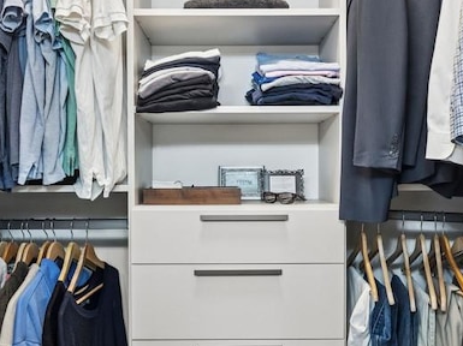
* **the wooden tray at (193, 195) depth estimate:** 1.78 metres
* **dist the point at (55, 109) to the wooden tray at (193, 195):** 0.42 metres
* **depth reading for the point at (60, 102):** 1.72 metres
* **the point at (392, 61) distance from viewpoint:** 1.59 metres
